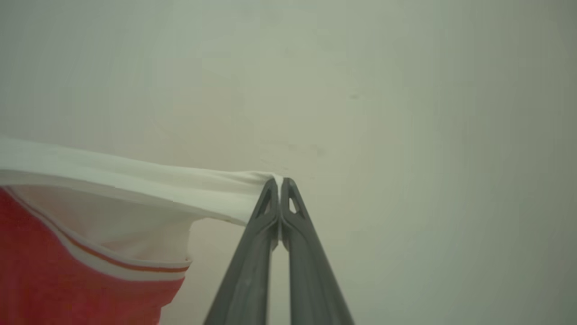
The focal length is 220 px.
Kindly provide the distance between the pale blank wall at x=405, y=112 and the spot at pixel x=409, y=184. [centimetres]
Somewhere around 13.1 centimetres.
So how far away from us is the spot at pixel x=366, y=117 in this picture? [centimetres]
Roughly 40.4 centimetres from the viewpoint.
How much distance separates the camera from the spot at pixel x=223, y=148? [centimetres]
The depth is 41.2 centimetres.
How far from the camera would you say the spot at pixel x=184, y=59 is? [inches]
About 16.1 inches from the camera.
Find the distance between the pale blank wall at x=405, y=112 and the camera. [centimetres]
Close to 40.2 centimetres.
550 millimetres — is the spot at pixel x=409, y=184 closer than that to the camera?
Yes
